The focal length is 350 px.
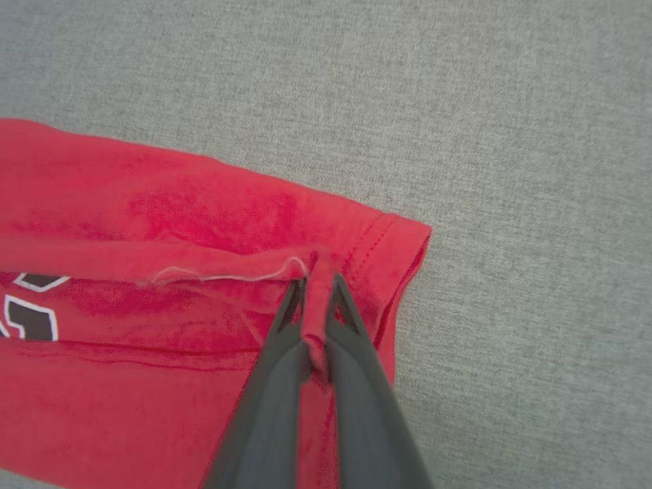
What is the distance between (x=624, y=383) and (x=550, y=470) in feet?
0.131

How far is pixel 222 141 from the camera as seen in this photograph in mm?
150

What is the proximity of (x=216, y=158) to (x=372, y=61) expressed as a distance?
78mm

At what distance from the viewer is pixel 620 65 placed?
141mm

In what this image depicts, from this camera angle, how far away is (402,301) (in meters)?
0.134

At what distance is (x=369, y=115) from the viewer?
0.146m

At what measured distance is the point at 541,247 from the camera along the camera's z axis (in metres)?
0.132

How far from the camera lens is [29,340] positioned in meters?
0.146

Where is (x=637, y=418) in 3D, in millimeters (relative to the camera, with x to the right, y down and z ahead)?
(108, 61, 123)

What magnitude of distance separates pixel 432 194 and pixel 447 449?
0.094m

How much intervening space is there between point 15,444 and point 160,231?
0.378 feet

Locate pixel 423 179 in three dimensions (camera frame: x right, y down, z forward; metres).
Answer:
(0.038, -0.025, 0.139)

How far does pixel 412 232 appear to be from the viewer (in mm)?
130

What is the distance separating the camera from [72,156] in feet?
0.487

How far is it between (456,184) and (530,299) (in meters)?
0.050

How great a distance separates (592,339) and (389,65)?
13.0cm

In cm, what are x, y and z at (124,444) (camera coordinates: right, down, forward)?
(-8.2, 8.1, 13.5)

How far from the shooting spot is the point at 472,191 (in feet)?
0.450
